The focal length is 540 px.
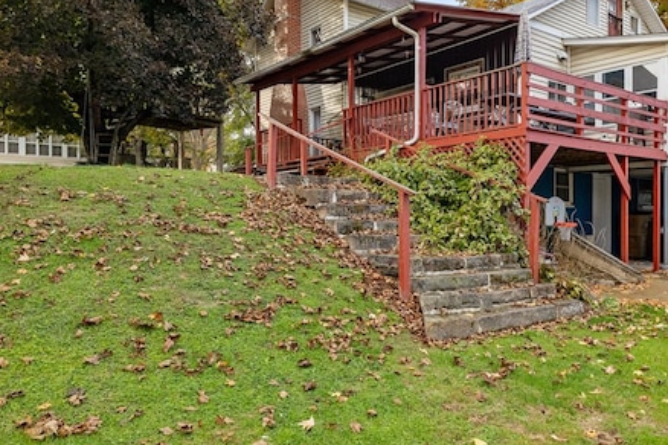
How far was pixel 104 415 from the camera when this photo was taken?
3.90 metres

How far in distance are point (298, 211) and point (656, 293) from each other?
6568 mm

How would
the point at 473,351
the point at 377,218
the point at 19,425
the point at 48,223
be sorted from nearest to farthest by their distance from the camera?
1. the point at 19,425
2. the point at 473,351
3. the point at 48,223
4. the point at 377,218

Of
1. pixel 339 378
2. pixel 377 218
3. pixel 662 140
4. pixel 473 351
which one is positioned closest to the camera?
pixel 339 378

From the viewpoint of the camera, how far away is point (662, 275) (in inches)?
455

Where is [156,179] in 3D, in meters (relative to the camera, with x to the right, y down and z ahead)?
(-2.91, -0.74, 9.30)

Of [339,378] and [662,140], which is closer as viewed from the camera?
[339,378]

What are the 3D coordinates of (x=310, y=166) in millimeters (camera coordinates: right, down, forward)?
(-560, -1387, 13457)

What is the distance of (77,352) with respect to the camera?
4622 millimetres

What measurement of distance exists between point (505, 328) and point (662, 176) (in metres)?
10.3

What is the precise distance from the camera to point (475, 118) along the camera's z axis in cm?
999

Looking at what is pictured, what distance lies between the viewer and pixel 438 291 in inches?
264

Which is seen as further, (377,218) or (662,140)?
(662,140)

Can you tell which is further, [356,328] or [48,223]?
[48,223]

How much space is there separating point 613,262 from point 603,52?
6.38 metres

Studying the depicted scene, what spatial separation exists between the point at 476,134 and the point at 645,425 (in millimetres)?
6440

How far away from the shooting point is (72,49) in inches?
602

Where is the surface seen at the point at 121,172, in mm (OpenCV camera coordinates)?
(-3548, -854, 9517)

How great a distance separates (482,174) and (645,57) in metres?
7.87

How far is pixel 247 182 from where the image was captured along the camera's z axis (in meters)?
9.80

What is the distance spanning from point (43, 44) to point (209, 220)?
10484 millimetres

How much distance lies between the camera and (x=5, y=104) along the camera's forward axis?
16.5m

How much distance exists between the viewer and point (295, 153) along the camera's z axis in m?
14.4
